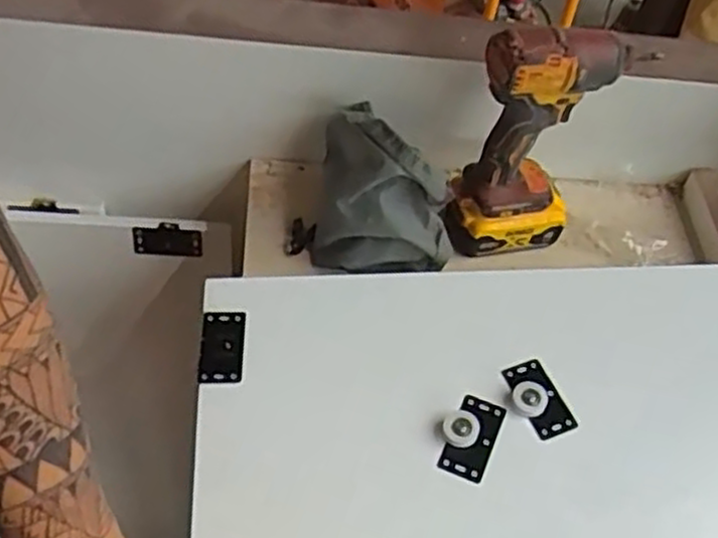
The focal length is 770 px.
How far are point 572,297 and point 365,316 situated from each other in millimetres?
202

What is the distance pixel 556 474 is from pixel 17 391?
418mm

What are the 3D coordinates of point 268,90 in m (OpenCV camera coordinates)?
(-0.089, -0.179, 0.787)

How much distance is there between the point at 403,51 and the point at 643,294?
33.5 centimetres

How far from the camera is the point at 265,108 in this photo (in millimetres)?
804

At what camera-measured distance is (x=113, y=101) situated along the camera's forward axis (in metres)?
0.80

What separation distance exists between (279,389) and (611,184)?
19.51 inches

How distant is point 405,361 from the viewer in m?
0.68

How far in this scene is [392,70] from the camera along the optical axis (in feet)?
2.51

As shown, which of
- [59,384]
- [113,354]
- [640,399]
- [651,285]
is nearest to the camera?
[59,384]

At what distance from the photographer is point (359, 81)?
77.0 cm

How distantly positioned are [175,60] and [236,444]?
382 mm

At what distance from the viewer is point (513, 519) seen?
59.8 cm

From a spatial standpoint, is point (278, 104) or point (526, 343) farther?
point (278, 104)

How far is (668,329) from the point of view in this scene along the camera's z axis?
710 mm

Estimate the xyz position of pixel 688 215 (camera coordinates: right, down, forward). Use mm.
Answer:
(383, -62, 874)

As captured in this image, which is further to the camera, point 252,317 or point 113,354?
point 113,354

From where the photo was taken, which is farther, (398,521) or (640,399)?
(640,399)

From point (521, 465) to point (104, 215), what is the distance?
0.54 metres

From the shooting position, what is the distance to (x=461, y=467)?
2.033 ft

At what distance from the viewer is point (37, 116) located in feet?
2.65

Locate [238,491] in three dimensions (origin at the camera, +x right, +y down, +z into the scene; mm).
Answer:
(-93, 173, 598)

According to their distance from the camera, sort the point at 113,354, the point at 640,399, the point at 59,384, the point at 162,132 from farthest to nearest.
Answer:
the point at 113,354 → the point at 162,132 → the point at 640,399 → the point at 59,384
